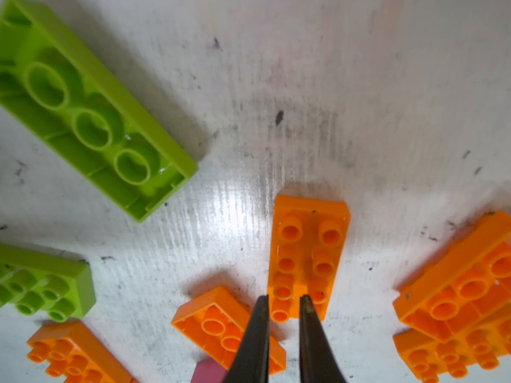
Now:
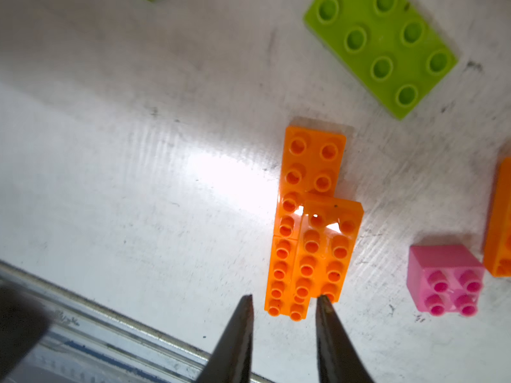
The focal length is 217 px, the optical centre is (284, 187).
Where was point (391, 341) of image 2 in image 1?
out of view
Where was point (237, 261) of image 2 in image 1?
out of view
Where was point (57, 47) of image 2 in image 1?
out of view
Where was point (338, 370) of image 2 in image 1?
on the gripper
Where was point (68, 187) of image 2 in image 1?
out of view
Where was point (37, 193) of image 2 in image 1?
out of view
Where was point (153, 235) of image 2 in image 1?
out of view
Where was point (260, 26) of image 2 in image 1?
out of view
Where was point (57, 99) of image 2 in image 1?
out of view
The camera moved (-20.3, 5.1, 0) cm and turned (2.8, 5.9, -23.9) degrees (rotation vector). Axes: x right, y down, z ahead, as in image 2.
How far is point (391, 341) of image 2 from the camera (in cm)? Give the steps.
Match in image 1: out of view, so can't triangulate
Depth ≈ 17.1 cm
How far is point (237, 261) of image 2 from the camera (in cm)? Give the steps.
Match in image 1: out of view, so can't triangulate
Depth ≈ 15.7 cm
